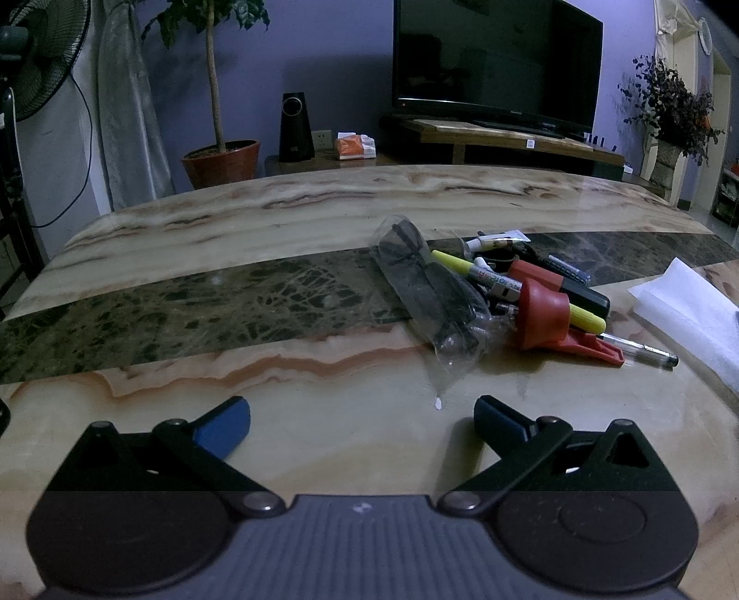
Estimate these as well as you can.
how far away is pixel (349,326) from the camera in this shot
(Unit: mm)
=> Approx. 207 millimeters
distance camera pixel (135,465)
(Unit: mm)
=> Approx. 64 millimeters
How far back from the lens is pixel (304,117) in mm?
=> Approx. 1013 millimeters
